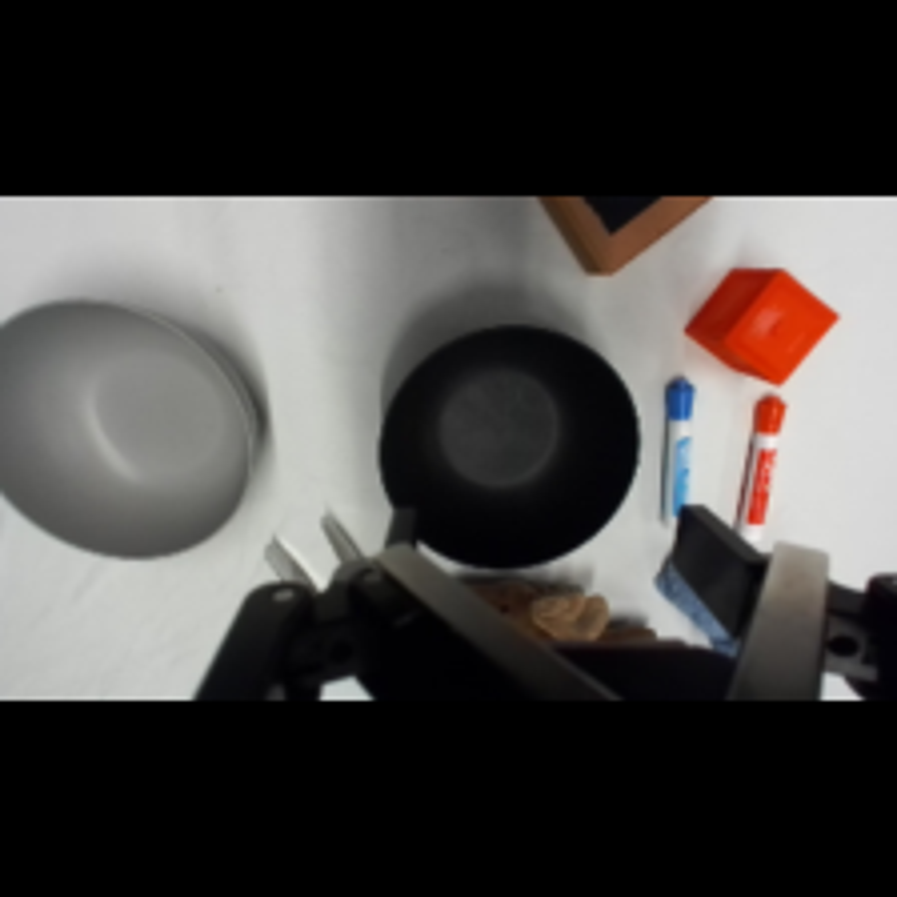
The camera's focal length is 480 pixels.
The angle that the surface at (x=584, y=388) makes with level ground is 63 degrees.
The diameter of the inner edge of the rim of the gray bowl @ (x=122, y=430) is 0.163 m.
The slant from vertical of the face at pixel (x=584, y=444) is 32 degrees.
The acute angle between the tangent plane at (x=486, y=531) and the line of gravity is 25 degrees.
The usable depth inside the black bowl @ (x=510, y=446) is 0.056 m.
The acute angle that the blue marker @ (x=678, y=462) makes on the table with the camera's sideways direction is 84 degrees.
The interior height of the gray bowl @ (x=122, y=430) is 0.055 m.
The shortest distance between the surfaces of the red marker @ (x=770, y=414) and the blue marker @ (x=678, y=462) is 0.047 m.
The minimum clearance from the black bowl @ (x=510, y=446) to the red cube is 0.066 m.
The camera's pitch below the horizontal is 72 degrees.
